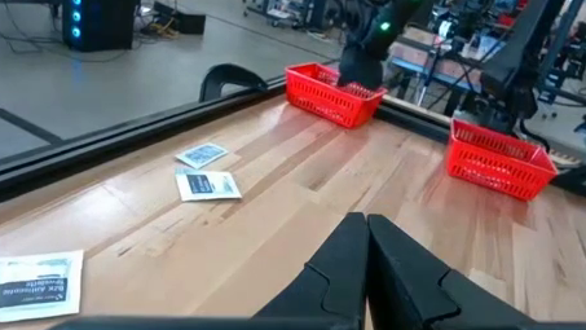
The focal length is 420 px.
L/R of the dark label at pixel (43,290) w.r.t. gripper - left
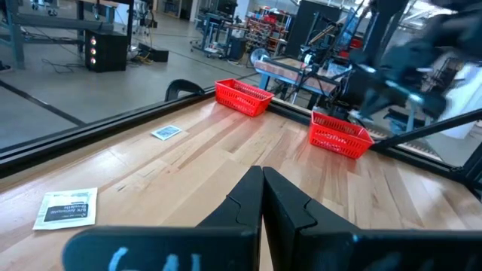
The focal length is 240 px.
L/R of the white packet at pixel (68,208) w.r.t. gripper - left
